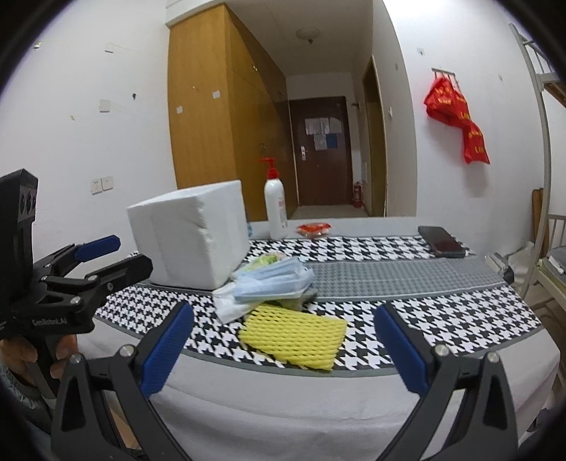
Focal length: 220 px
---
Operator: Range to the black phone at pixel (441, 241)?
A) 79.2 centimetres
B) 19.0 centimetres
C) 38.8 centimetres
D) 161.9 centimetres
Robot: C
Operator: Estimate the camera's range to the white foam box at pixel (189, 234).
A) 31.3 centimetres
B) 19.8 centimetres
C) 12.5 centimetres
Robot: A
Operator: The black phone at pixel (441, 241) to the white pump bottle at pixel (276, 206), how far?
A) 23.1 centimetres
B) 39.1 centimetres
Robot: B
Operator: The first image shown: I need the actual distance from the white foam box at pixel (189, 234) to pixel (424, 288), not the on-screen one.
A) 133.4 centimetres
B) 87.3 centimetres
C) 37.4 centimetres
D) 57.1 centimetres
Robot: C
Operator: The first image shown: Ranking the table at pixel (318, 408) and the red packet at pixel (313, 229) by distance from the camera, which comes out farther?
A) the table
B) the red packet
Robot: B
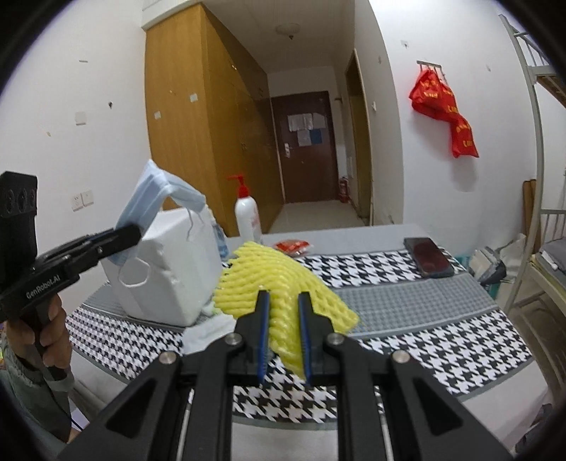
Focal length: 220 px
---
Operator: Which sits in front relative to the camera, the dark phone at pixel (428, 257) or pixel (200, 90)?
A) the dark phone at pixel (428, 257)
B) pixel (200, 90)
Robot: A
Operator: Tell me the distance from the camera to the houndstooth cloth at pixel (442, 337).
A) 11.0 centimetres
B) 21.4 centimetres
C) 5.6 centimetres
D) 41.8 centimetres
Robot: B
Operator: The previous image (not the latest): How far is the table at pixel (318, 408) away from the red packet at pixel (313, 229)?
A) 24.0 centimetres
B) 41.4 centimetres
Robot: B
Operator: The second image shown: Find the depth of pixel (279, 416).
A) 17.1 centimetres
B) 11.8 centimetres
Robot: A
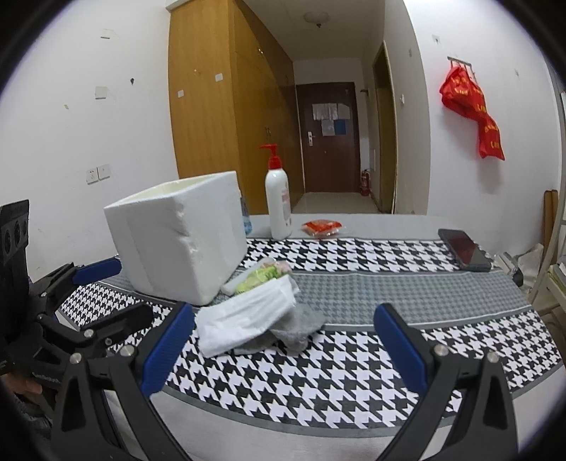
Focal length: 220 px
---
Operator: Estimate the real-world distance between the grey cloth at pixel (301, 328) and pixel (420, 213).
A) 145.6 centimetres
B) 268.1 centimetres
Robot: A
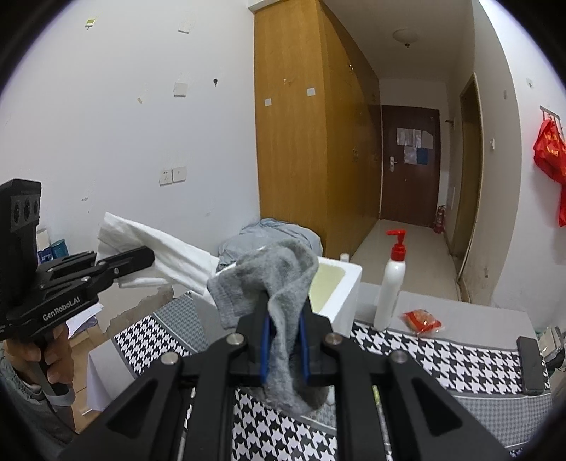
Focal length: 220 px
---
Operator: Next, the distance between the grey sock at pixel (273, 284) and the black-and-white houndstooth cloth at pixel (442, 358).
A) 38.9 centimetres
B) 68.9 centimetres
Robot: A
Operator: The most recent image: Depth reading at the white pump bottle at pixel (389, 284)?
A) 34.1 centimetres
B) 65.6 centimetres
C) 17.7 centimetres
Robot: A
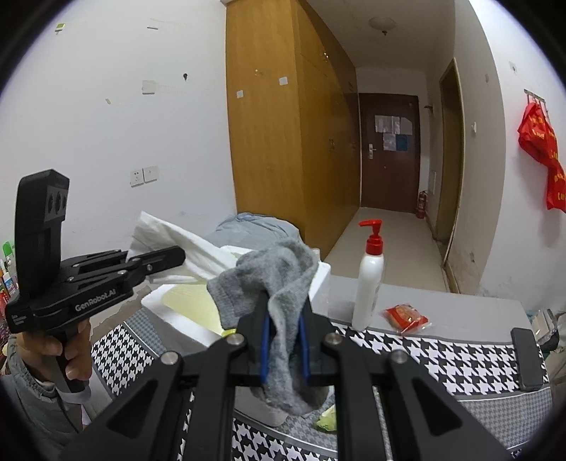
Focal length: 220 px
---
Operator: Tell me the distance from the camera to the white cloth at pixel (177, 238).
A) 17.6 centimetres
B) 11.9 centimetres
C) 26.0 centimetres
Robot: A
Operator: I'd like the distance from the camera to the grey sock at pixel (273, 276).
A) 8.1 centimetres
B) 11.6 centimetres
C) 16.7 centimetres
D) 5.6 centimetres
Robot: B
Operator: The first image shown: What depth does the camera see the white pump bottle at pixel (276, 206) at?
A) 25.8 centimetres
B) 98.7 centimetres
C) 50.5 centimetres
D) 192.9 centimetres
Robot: C
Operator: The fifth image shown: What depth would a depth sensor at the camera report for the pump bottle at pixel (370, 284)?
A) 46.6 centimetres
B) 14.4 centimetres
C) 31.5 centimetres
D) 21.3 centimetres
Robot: C
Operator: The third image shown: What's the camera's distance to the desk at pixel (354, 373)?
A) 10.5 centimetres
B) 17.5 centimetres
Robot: B
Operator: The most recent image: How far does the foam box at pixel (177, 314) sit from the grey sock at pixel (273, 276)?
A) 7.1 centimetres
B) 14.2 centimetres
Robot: B
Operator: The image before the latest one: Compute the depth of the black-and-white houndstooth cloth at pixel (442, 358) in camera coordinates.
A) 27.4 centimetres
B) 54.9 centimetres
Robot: A
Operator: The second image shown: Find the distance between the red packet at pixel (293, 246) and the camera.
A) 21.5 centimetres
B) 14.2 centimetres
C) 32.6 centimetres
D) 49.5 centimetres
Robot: D
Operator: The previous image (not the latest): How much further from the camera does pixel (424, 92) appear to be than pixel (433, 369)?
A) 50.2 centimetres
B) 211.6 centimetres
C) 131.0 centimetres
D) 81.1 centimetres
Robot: B
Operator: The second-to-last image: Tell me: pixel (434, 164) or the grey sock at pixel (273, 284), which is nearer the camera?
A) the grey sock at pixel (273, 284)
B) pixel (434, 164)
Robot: A
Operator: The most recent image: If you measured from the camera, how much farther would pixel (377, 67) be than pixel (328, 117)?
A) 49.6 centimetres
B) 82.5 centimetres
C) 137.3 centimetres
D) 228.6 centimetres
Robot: B
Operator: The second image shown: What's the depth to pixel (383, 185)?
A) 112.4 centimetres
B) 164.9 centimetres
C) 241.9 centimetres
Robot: B
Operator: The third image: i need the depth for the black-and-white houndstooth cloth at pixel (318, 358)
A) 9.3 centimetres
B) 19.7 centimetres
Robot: B
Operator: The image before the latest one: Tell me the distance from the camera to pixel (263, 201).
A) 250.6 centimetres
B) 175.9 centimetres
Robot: B
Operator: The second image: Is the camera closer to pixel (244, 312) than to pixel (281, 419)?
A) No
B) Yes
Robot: B
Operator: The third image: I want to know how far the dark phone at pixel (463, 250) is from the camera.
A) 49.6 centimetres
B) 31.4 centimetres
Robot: B
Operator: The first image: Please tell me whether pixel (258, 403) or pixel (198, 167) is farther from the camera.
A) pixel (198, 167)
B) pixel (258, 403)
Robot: A
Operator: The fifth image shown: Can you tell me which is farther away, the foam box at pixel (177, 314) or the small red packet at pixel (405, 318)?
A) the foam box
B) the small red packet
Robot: B
